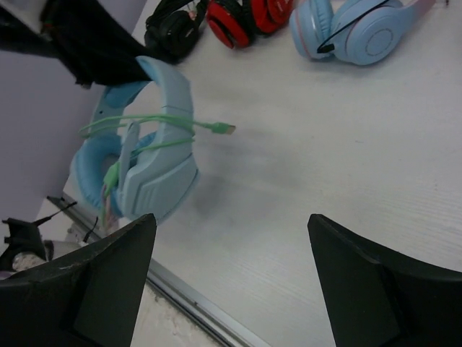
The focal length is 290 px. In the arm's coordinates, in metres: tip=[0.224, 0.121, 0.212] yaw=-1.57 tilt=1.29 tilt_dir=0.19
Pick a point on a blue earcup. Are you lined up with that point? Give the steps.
Blue earcup: at (310, 21)
Where the gripper would land if lowered straight down: (345, 258)
Error right in the picture ≈ 0.023 m, after correcting for the viewing angle (in raw pixels, the point is left of the landing spot)
Error up in the picture ≈ 0.280 m
Picture right, in the arm's axes = (cos(yaw), sin(yaw)) = (cos(-1.57), sin(-1.57)) = (0.001, -1.000)
Picture up, in the arm's axes = (-sin(yaw), cos(yaw)) = (1.000, 0.001)
Move = error right · picture right + error up · picture up = 0.023 · (0.001, -1.000) + 0.280 · (1.000, 0.001) = (0.280, -0.023) m
Target = tip + move = (0.224, 0.121) + (0.280, -0.023) = (0.504, 0.098) m
Distance to move = √(0.280² + (-0.023)²) = 0.281 m
Lined up (within 0.02 m)? 0.281 ≥ 0.02, so no
